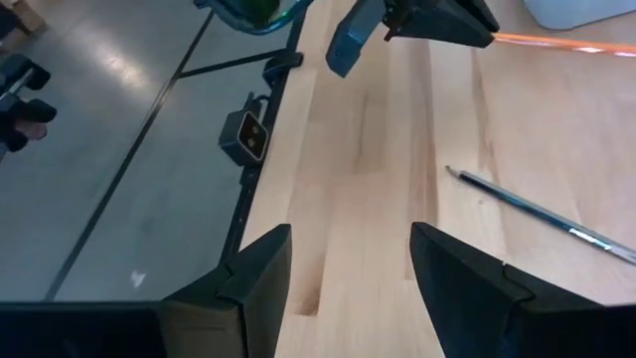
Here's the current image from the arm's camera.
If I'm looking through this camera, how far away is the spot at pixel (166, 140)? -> 1968mm
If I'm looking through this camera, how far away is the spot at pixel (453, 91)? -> 323mm
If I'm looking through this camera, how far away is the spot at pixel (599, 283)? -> 200mm
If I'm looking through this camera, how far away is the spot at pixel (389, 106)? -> 342mm
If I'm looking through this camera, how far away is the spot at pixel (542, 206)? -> 236mm
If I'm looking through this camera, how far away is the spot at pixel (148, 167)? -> 1886mm
